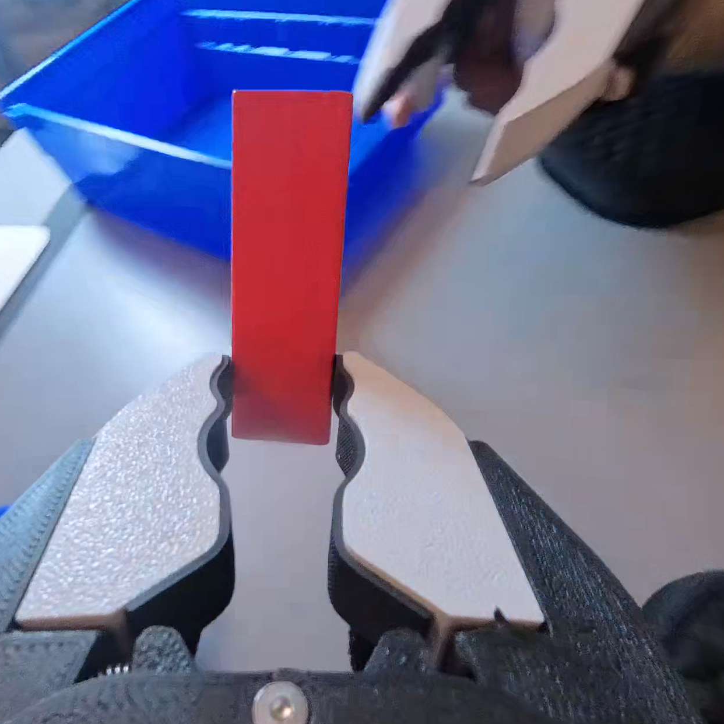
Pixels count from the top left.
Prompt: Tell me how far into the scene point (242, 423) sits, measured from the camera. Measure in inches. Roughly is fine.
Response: 5 inches.

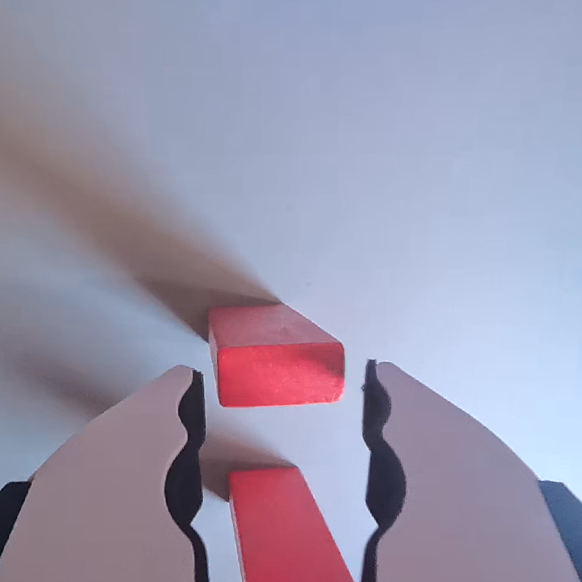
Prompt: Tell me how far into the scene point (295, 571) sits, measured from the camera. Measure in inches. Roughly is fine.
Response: 6 inches.

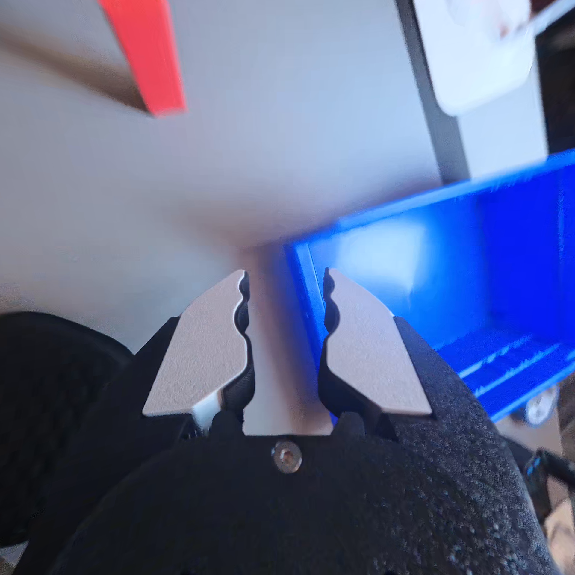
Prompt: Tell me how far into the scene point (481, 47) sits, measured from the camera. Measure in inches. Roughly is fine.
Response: 11 inches.

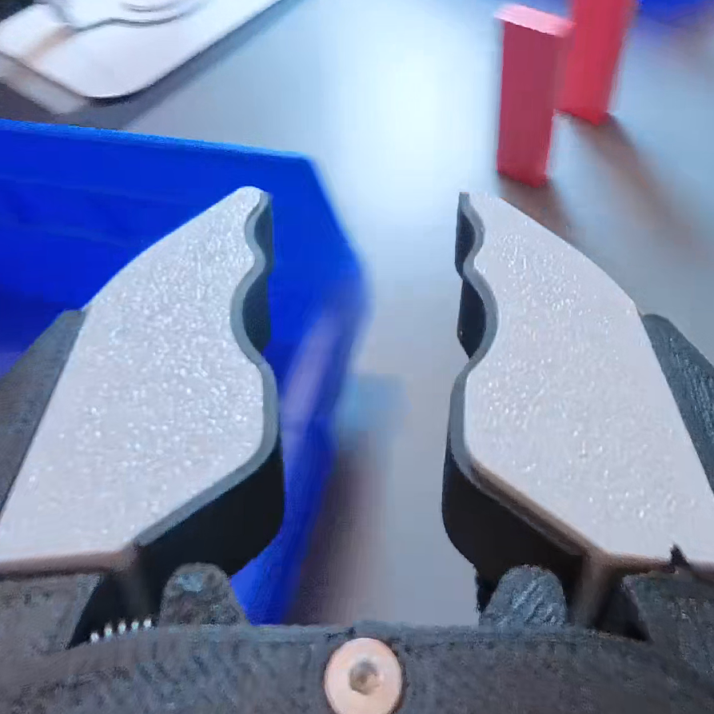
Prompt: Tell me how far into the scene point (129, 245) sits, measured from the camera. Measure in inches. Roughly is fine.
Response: 11 inches.

